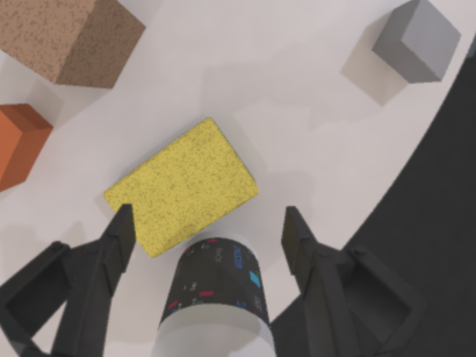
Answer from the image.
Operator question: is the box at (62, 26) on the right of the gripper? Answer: No.
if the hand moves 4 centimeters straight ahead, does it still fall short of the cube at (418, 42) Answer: Yes.
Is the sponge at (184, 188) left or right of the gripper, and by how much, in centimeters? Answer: Left 1.8 centimeters.
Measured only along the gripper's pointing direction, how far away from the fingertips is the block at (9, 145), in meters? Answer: 0.069 meters.
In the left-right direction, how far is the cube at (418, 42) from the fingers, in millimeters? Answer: Right 148 millimeters.
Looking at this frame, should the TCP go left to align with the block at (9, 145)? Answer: Yes.
